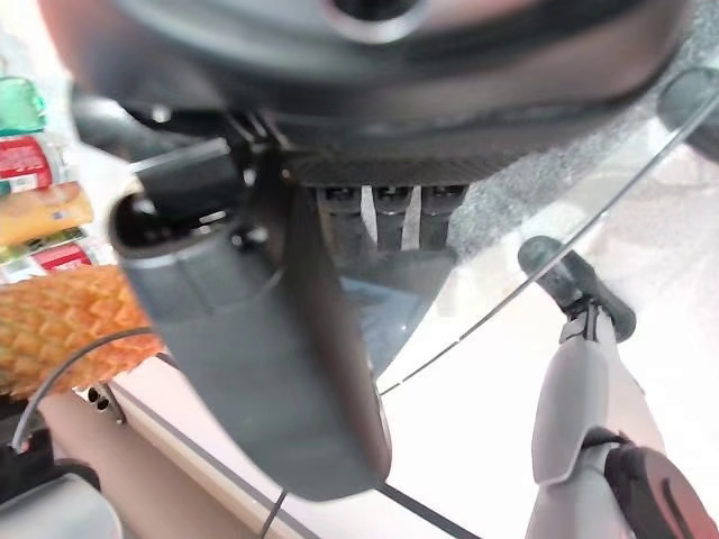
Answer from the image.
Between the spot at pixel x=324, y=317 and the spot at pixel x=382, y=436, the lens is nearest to the spot at pixel x=324, y=317.
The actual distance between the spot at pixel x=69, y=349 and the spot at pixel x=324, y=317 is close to 0.23 meters.
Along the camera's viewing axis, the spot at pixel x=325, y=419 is 0.07 meters out.
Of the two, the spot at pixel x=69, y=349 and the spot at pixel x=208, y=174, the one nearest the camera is the spot at pixel x=208, y=174.
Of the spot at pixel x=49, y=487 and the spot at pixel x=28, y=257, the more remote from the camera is the spot at pixel x=28, y=257.
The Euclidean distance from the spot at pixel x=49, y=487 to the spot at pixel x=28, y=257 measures 0.35 meters.
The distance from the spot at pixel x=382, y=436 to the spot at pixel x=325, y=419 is 0.03 meters.
